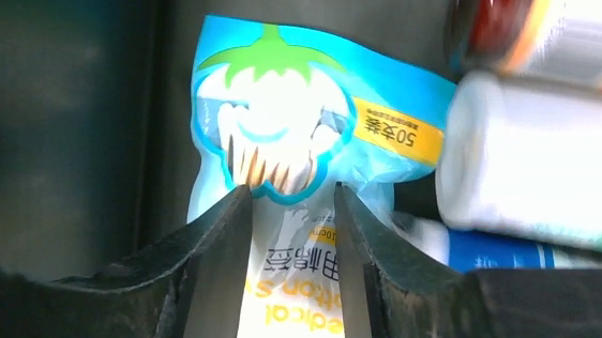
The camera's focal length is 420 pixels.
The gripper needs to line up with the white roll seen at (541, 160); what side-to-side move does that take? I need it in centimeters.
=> right: 6.6 cm
